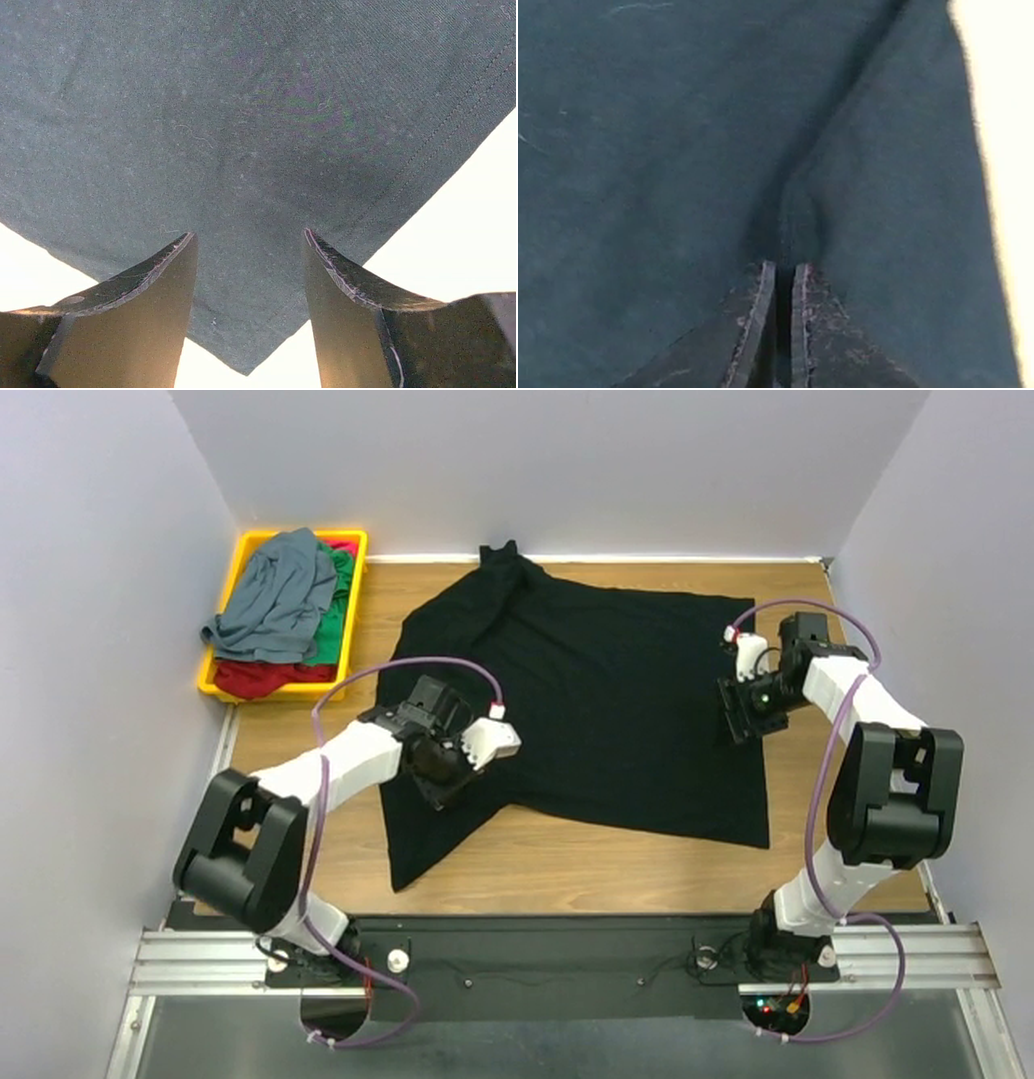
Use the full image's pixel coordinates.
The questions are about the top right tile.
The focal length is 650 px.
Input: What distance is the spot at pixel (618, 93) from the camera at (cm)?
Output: 15.3
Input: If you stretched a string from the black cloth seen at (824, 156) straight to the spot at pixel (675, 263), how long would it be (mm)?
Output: 48
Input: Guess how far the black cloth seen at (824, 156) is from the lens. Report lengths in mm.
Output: 158
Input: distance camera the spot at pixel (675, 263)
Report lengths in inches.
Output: 6.7
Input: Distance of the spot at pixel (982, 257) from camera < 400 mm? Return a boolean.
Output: True
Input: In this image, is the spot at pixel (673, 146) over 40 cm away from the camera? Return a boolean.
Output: False
